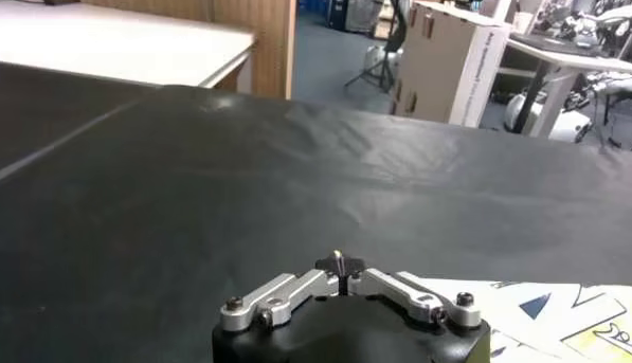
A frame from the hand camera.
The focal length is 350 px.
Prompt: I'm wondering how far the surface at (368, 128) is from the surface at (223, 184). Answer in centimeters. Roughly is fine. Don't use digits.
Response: Twenty-three centimetres

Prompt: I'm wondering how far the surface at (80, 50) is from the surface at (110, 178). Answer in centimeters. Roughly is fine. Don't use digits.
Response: Forty-nine centimetres

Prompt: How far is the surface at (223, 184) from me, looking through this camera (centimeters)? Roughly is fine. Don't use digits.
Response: Thirty-three centimetres

